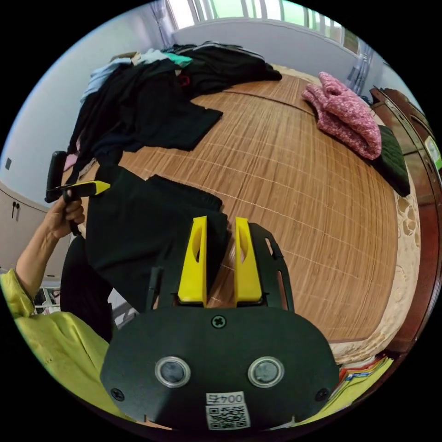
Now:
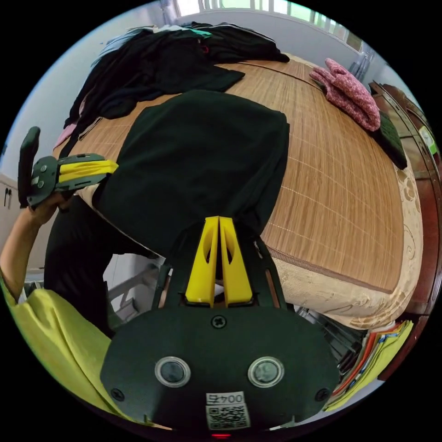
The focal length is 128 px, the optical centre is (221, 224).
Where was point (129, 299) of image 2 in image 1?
[131, 314]
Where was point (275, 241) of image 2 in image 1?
hidden
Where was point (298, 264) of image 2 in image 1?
hidden
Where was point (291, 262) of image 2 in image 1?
hidden
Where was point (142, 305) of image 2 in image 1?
hidden
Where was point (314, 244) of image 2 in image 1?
hidden
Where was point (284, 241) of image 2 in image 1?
hidden
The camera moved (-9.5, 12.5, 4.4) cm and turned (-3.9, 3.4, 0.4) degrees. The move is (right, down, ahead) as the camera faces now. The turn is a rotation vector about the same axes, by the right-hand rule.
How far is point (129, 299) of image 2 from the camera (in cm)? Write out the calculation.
In image 1: (131, 314)
Lens distortion: too large to triangulate
Depth by eye ≈ 64.4 cm
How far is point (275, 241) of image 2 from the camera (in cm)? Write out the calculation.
In image 1: hidden, so can't triangulate
Depth by eye ≈ 17.3 cm
